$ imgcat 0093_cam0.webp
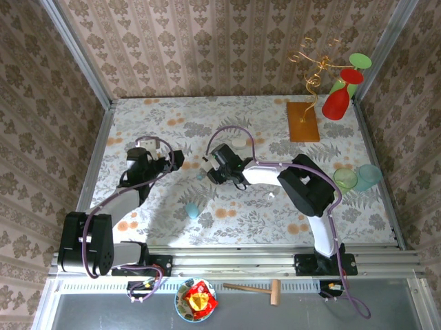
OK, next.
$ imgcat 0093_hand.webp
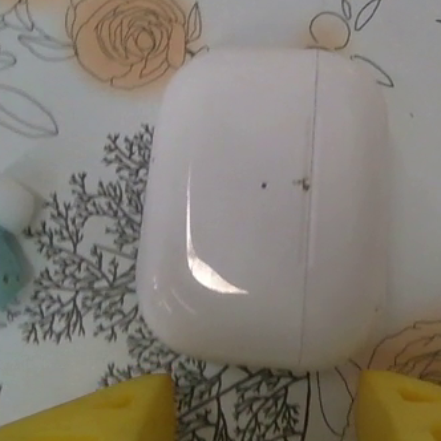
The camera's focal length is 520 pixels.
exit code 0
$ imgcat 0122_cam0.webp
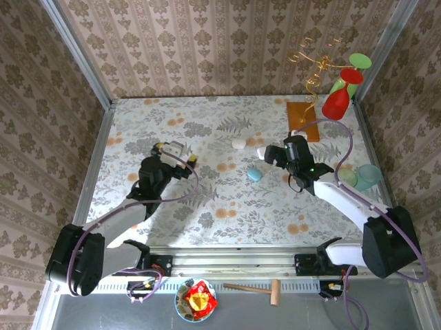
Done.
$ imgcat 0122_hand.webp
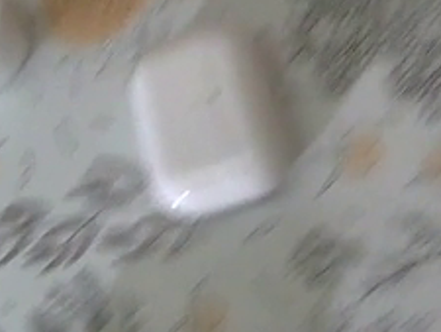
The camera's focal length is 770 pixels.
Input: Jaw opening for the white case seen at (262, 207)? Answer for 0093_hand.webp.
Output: The real width of the white case seen at (262, 207) is roughly 1.8 inches.
